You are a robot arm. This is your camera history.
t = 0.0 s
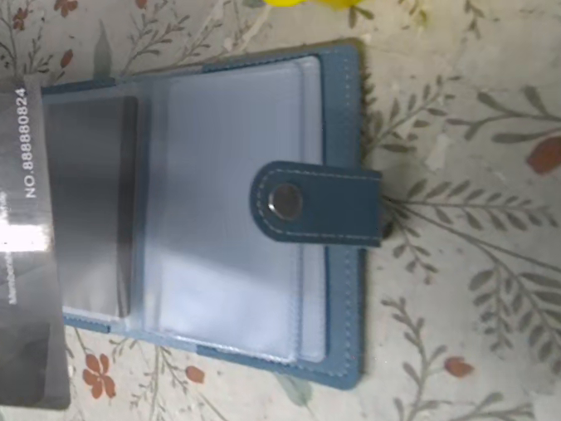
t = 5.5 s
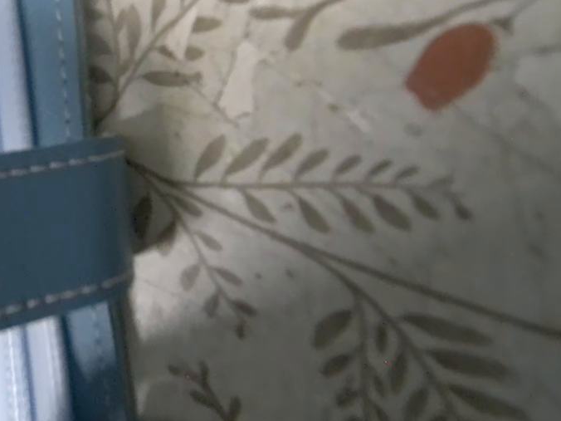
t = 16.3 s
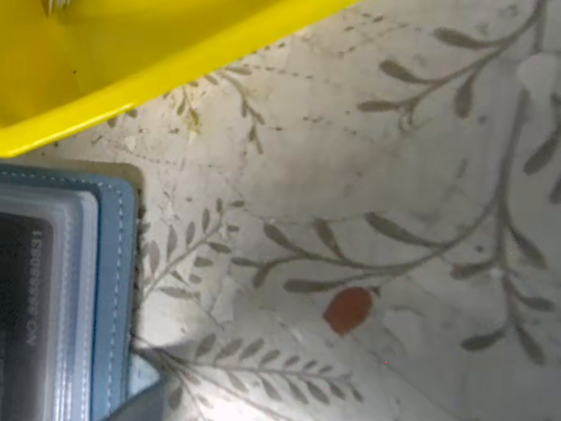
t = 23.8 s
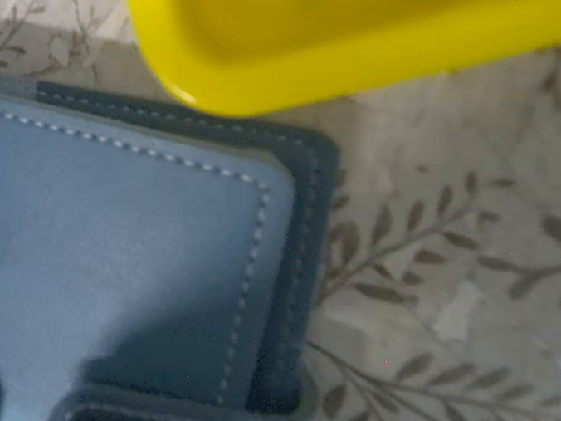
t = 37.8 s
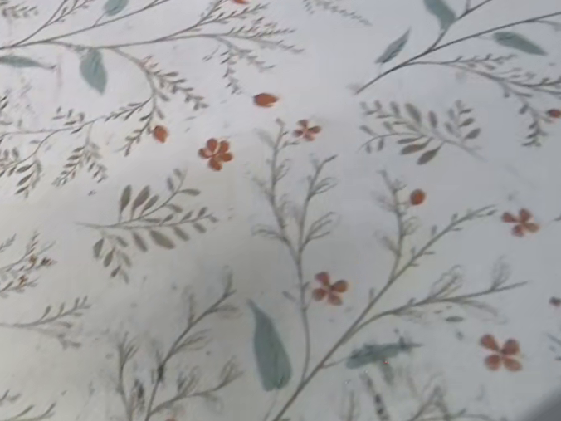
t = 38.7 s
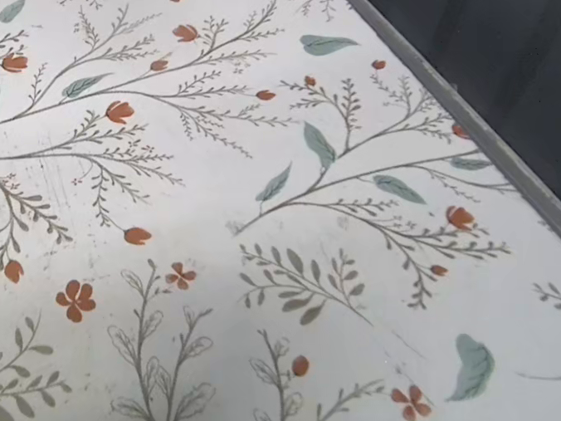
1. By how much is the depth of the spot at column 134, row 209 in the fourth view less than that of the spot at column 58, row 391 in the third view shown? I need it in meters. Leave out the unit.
0.033
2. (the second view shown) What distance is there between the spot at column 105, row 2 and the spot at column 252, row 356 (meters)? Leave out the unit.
0.057
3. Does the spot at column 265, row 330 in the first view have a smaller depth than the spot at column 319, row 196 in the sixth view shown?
yes
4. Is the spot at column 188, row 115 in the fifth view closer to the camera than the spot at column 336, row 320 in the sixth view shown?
no
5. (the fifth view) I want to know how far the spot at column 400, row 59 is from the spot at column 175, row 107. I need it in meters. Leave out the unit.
0.118
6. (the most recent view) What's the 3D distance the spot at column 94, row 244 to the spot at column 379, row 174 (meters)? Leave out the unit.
0.142
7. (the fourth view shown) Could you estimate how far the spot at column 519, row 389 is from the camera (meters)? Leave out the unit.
0.112
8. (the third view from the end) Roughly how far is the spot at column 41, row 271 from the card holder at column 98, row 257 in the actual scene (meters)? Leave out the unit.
0.012
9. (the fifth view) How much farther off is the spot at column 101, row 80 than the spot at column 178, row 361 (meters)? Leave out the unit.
0.059
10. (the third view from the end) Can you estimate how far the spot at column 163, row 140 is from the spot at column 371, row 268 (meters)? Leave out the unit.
0.043
